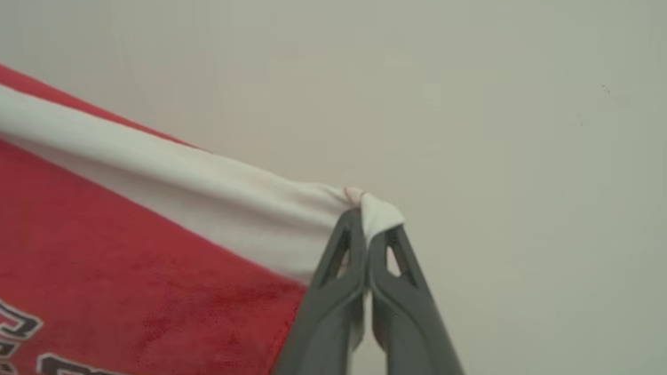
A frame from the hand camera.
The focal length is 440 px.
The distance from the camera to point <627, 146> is 0.278 m.
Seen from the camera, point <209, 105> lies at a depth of 0.317 m.
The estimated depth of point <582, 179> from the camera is 0.285 m.
